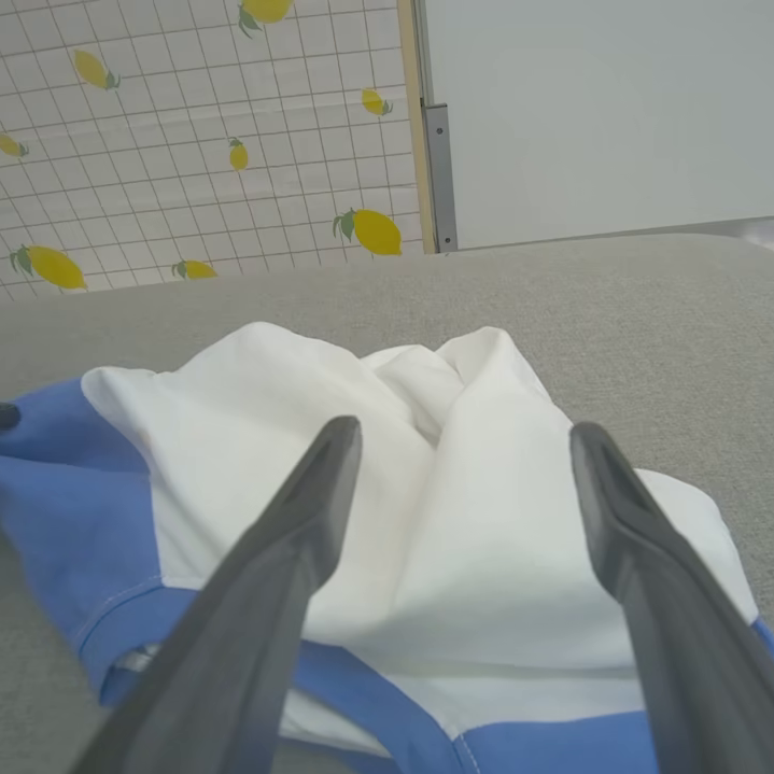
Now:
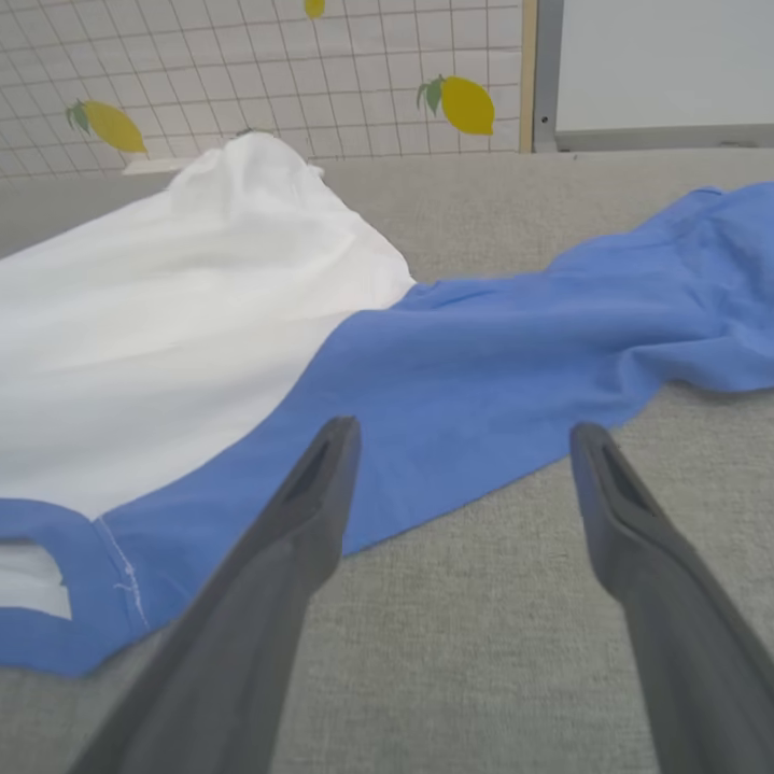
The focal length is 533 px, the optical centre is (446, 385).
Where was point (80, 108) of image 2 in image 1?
[23, 252]
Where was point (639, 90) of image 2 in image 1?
[523, 212]
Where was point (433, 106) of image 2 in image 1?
[347, 234]
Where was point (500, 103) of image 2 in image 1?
[404, 228]
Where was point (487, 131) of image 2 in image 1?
[396, 252]
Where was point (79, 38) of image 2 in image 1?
[26, 193]
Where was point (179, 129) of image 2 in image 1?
[118, 266]
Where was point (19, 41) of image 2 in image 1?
out of view
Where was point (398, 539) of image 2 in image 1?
hidden
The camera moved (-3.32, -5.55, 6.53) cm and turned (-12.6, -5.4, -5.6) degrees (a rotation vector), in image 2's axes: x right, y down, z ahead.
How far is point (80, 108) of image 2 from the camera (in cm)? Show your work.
Same point in image 1: (23, 252)
Lens distortion: too large to triangulate
Depth by eye ≈ 83.9 cm
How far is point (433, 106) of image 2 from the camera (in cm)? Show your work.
Same point in image 1: (347, 234)
Lens distortion: small
With the camera's turn undone = (347, 234) rotated by (12.6, 5.4, 5.6) degrees = (414, 92)
Shift in x = 414 − 433 = -19 px
Pixels from centre = 414 − 446 = -32 px
Depth = (focal length × move right − pixels from centre × move ahead) ÷ shift = (533 × (-3.32) − (-32) × 6.53) ÷ (-19) = (-1769.56 − (-208.96)) ÷ (-19) = -1560.6 ÷ (-19) = 82.1 cm
